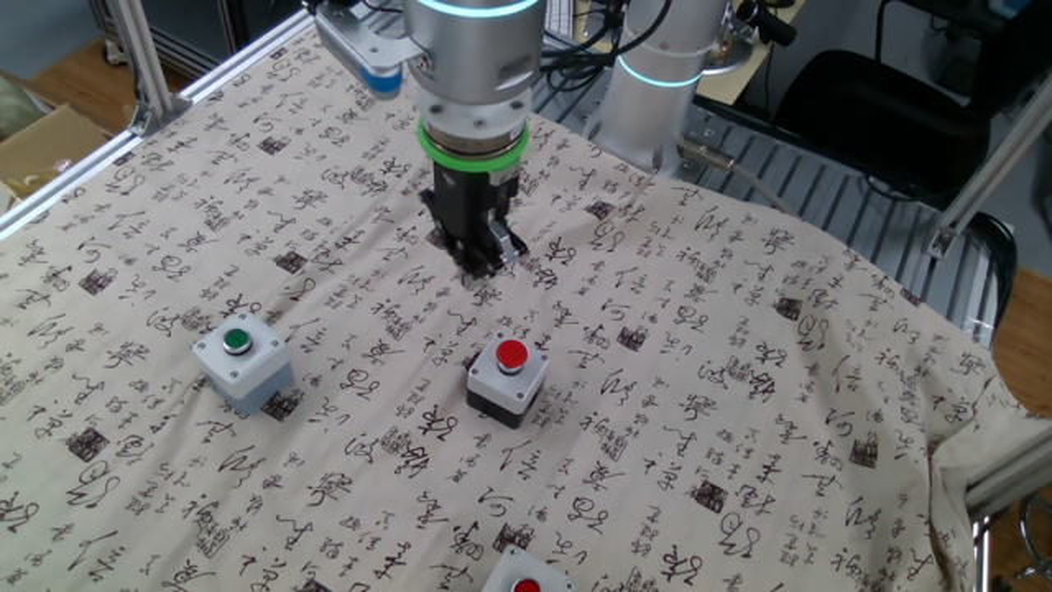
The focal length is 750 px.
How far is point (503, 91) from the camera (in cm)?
52.0
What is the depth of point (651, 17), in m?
0.957
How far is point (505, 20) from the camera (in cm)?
47.7
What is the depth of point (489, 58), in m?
0.494
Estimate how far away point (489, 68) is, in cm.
50.1
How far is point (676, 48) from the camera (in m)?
0.974
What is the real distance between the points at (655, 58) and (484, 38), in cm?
56.5
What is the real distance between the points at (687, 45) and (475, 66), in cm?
56.0
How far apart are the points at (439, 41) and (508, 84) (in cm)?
5.7
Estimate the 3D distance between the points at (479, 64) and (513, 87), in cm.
3.5
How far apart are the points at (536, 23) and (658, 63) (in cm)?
54.0
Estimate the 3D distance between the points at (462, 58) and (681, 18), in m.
0.543
